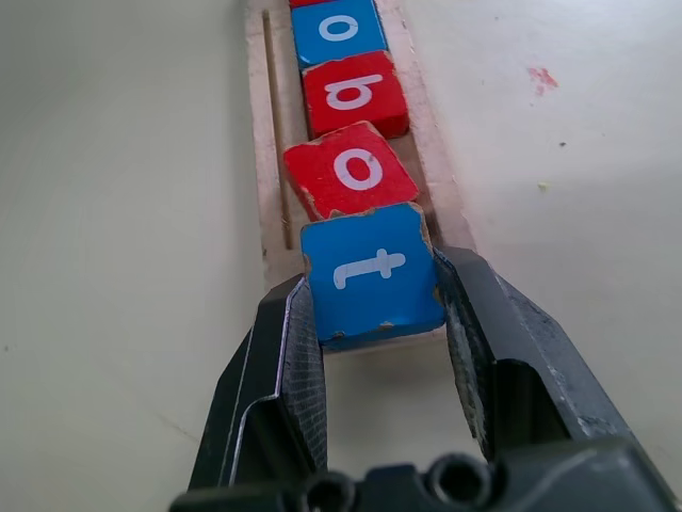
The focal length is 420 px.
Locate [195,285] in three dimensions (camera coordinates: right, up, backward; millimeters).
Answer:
(-41, -9, -122)

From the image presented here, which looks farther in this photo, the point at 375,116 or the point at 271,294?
the point at 375,116

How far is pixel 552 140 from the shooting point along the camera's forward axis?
0.138 m

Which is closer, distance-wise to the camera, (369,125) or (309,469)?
(309,469)

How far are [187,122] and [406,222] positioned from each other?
0.094 meters

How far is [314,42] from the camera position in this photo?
14.6 cm

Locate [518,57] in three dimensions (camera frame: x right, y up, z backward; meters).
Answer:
(0.068, 0.074, -0.155)

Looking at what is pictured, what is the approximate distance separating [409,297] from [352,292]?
0.042 feet

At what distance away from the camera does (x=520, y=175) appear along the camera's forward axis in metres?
0.133

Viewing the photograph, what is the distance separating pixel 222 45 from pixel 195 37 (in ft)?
0.041

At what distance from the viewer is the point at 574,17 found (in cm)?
16.2

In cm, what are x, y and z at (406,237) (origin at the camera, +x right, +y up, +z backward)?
(1.6, 0.4, -9.8)

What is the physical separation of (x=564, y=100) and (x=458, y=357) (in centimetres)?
11.4

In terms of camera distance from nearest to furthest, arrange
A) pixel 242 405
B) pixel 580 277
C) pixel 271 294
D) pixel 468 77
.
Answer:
1. pixel 242 405
2. pixel 271 294
3. pixel 580 277
4. pixel 468 77

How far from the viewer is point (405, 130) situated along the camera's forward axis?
135 mm

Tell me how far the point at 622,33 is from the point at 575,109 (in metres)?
0.045

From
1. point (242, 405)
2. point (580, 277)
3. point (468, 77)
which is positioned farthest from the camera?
point (468, 77)

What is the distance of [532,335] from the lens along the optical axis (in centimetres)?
6.4

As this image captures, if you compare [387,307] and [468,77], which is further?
[468,77]

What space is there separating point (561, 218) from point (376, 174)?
58 mm

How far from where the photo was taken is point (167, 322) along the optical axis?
11.7 cm

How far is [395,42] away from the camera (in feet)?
0.488

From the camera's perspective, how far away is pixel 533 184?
0.131 meters
